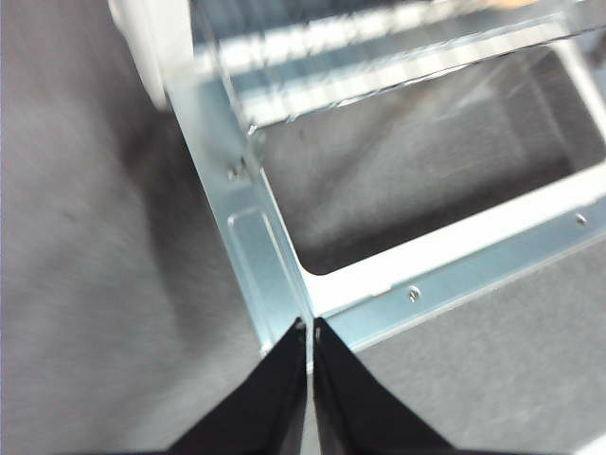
[request] For this image, determine the depth of pixel [319, 88]. Give it in cm. Round it. Answer in JSON.
[reply] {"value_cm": 24}
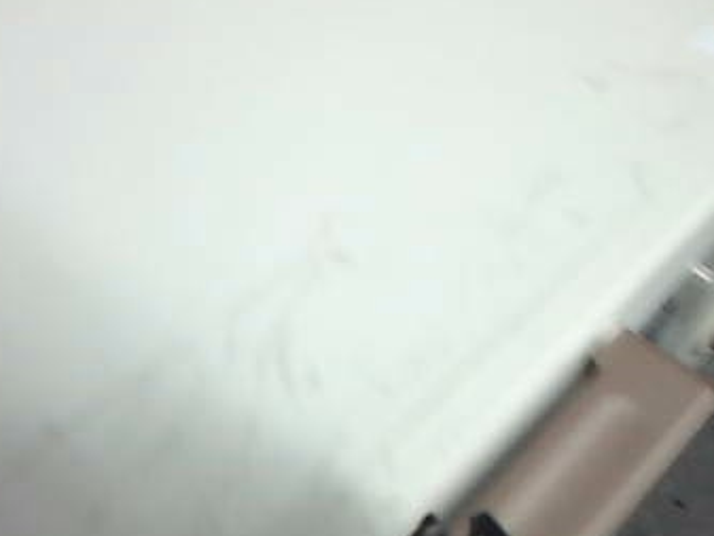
[request] For this image, determine the depth of pixel [155, 333]. Give it in cm. Round it. Answer in JSON.
[reply] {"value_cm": 19}
